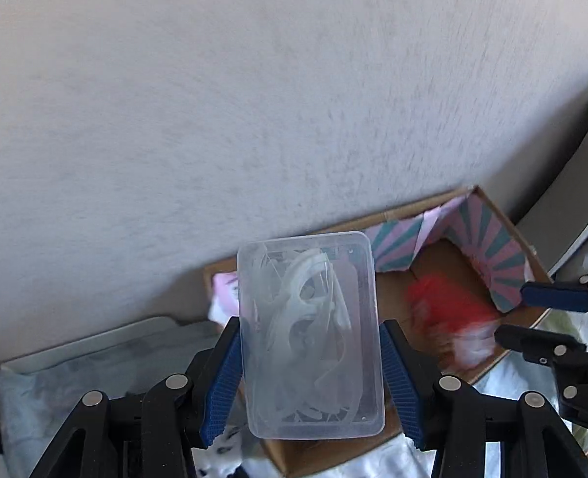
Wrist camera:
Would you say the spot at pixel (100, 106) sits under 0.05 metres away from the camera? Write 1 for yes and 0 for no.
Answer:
0
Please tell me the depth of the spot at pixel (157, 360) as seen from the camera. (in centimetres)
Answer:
The spot at pixel (157, 360) sits about 29.3 centimetres away.
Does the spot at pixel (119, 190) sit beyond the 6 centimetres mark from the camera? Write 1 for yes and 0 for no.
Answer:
1
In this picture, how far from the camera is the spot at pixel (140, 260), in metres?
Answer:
Around 0.210 metres.
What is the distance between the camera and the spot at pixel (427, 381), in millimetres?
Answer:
Estimated at 74 millimetres.
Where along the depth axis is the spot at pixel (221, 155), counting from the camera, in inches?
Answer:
Roughly 6.6 inches from the viewpoint.
